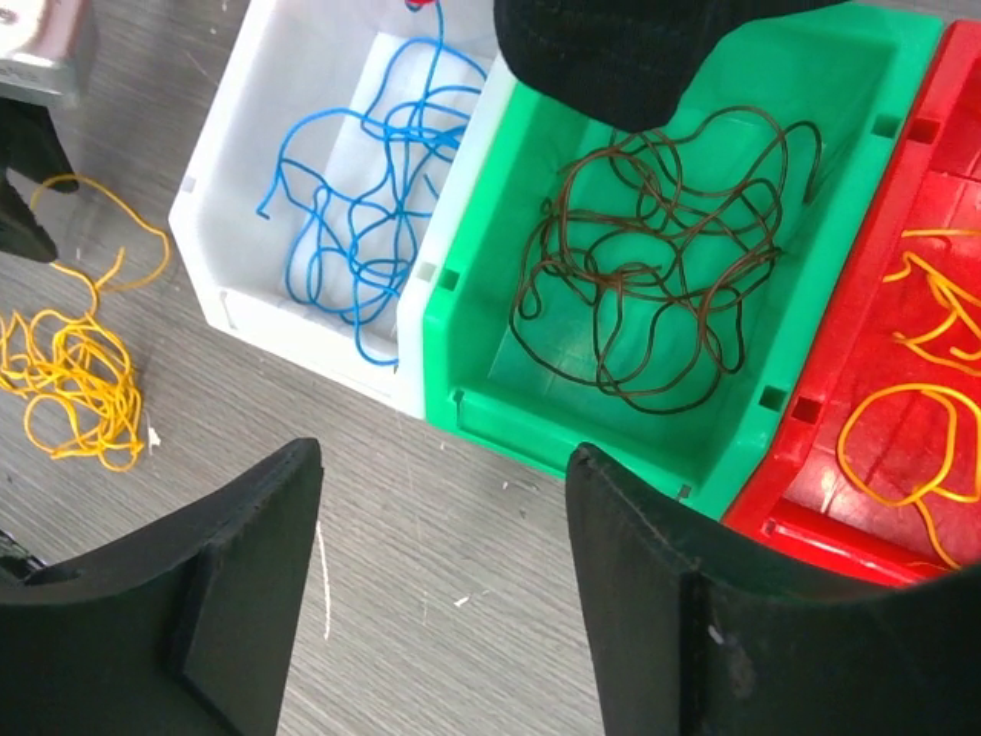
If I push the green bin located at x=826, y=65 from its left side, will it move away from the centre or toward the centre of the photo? Away from the centre.
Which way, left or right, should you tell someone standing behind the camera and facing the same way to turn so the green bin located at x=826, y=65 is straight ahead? Right.
